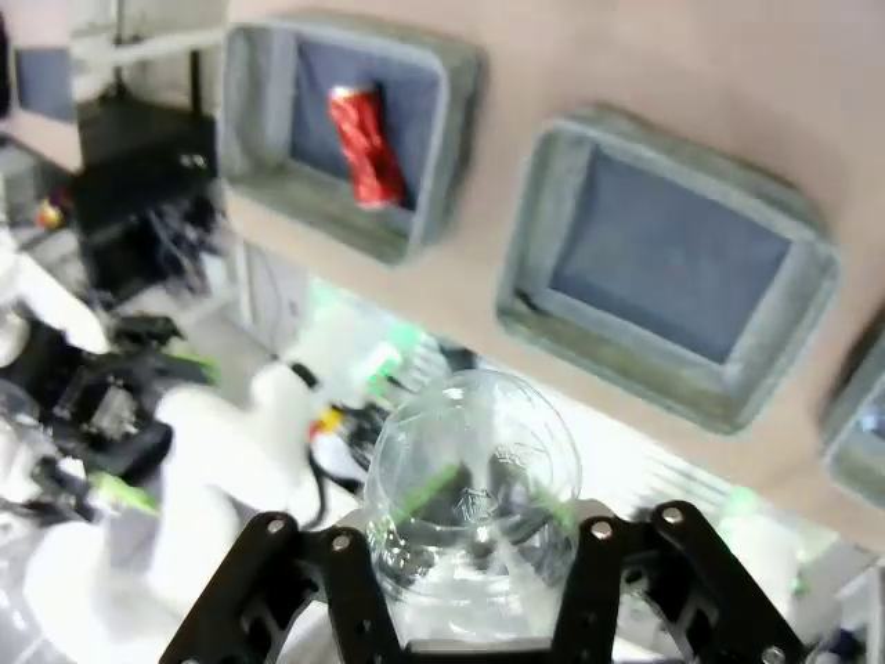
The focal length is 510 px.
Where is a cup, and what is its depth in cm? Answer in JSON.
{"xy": [470, 484], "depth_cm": 11.4}
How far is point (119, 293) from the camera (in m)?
2.279
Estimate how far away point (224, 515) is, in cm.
67.3
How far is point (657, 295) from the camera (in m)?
0.477
